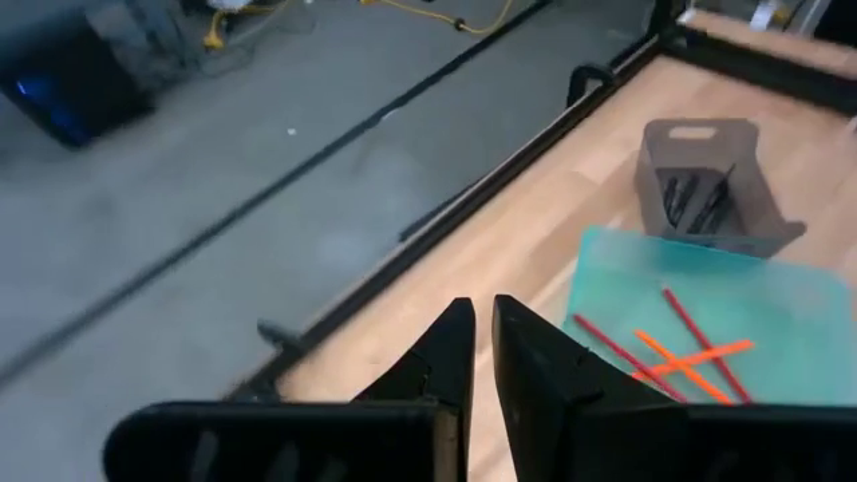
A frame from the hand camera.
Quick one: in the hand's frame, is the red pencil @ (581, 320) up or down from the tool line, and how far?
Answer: Down by 20.1 centimetres.
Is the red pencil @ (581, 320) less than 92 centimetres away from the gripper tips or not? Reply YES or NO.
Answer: YES.
